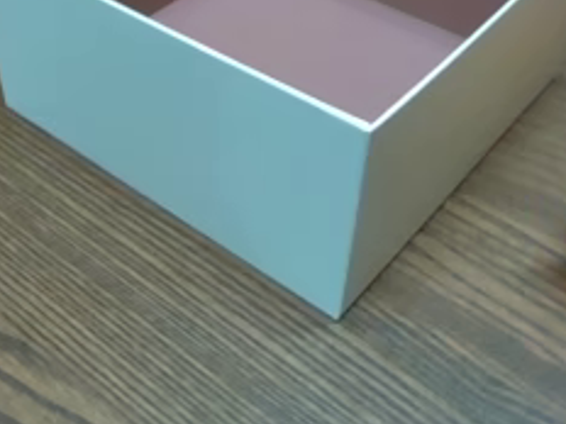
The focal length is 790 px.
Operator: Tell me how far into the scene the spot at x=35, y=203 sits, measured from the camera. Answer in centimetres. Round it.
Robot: Around 32 centimetres.
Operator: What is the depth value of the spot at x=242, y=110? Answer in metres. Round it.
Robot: 0.25 metres, roughly.
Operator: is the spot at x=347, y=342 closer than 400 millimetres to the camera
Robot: Yes.
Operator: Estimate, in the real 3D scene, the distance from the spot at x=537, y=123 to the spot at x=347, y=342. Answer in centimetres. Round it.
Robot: Best guess: 16 centimetres.
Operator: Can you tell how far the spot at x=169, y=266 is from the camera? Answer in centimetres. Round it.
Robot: Around 30 centimetres.
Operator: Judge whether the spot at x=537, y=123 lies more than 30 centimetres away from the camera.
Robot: Yes.
